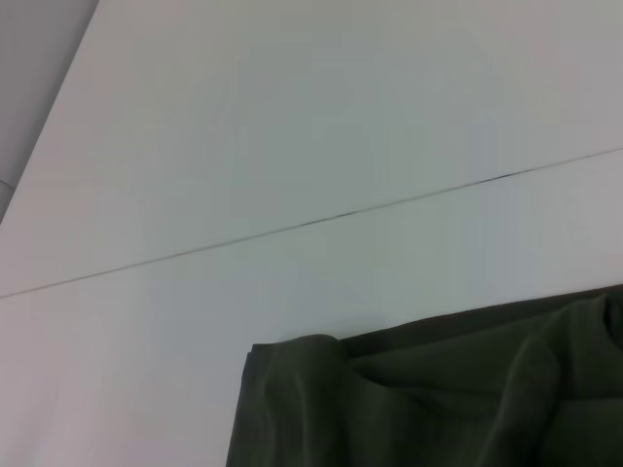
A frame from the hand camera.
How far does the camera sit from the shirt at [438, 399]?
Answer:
Its depth is about 298 millimeters.
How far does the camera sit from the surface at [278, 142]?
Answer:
Its depth is about 513 millimeters.
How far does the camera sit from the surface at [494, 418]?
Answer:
Its depth is about 275 millimeters.
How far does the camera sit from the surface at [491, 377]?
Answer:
Its depth is about 287 millimeters.
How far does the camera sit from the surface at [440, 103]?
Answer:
Its depth is about 414 millimeters.
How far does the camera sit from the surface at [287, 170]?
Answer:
Its depth is about 486 millimeters.
